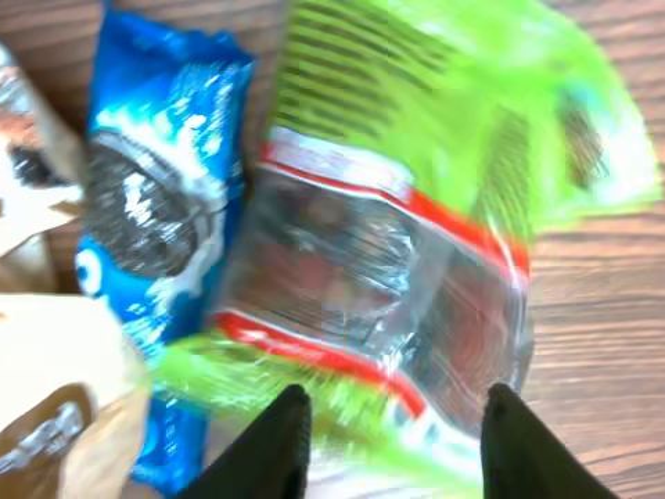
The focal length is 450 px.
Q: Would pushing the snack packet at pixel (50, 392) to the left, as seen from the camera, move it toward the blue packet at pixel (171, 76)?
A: no
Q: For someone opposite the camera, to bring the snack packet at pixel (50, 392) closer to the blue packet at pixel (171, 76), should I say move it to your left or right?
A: left
